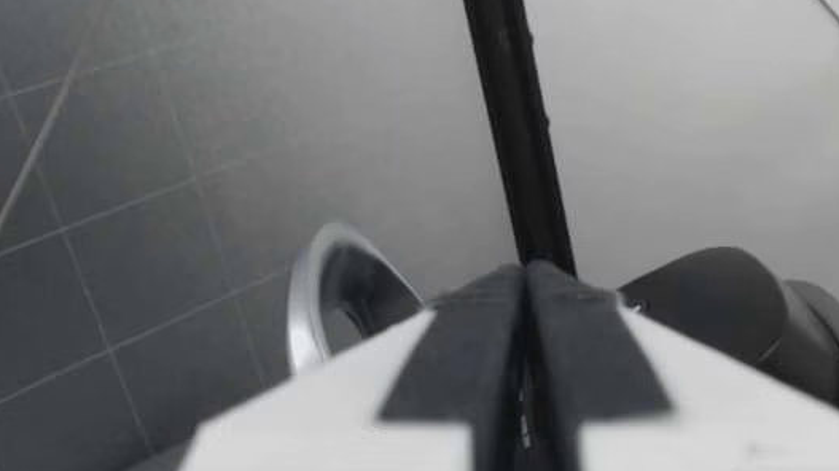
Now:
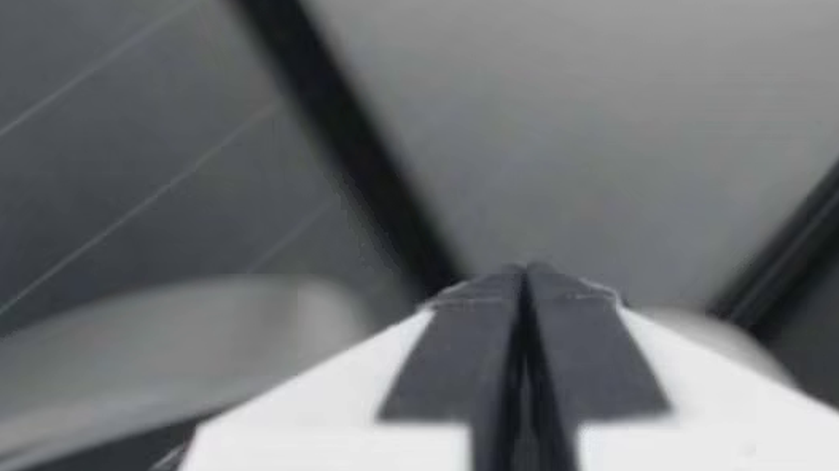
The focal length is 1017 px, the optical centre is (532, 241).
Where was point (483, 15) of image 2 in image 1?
[658, 226]
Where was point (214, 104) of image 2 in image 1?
[472, 248]
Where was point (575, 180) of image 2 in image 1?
hidden
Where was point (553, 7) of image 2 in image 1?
[705, 231]
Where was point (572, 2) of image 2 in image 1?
[719, 231]
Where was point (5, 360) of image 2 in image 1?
hidden
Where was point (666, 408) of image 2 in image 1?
on the gripper
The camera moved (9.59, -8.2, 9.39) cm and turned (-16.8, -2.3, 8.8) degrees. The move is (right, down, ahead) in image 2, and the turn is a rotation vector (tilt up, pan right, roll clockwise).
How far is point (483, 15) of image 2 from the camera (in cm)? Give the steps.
In image 1: (658, 226)
Lens distortion: small
Without the rotation = (658, 226) rotated by (16.8, 2.3, -8.8) degrees = (680, -106)
Disparity in x = 680 - 483 = 197 px
Pixels from centre = 680 - 532 = 148 px
Depth = (focal length · move right - pixels from centre · move ahead) / disparity = (1017 · 9.59 - 148 · 9.39) / 197 = (9753.03 - 1389.72) / 197 = 8363.31 / 197 = 42.5 cm
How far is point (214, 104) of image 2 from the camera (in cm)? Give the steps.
In image 1: (472, 248)
Lens distortion: small
Without the rotation = (472, 248) rotated by (16.8, 2.3, -8.8) degrees = (490, -51)
Disparity in x = 490 - 214 = 276 px
Pixels from centre = 490 - 532 = -42 px
Depth = (focal length · move right - pixels from centre · move ahead) / disparity = (1017 · 9.59 - (-42) · 9.39) / 276 = (9753.03 - (-394.38)) / 276 = 10147.41 / 276 = 36.8 cm
